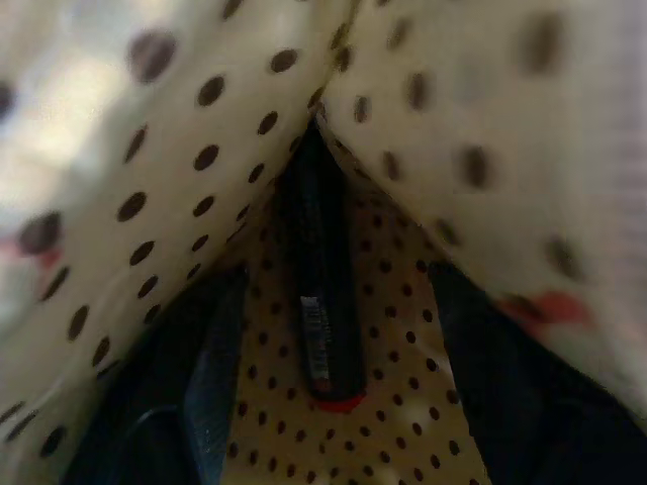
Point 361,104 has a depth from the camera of 2.3 inches.
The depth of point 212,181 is 2.4 inches.
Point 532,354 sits 2.2 inches from the camera.
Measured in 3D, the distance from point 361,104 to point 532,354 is 1.7 inches.
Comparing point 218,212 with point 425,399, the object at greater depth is point 425,399.
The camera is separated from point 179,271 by 2.7 inches.
